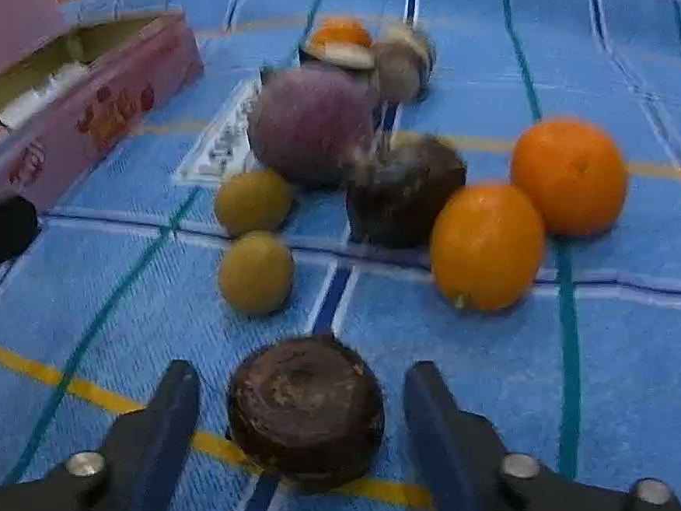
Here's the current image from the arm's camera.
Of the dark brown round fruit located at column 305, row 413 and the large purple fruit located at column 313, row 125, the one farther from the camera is the large purple fruit.
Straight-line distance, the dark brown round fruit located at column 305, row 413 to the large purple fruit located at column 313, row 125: 10.5 centimetres.
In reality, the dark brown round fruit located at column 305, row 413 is 3.8 centimetres wide.
